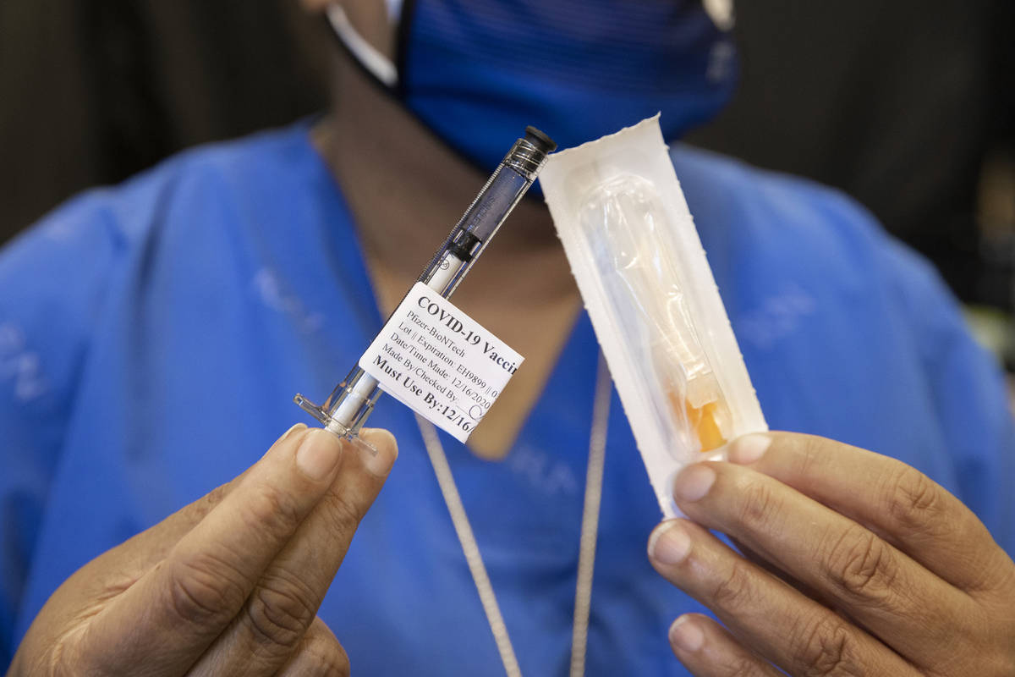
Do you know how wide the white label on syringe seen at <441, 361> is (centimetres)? 2.9 cm
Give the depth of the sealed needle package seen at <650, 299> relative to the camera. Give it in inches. 10.8 in
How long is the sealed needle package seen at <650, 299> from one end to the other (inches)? 3.6 in
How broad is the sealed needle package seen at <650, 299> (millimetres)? 30 mm
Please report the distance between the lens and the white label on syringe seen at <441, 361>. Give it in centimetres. 25.1 cm
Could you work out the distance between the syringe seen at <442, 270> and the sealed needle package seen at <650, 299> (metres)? 0.052 m
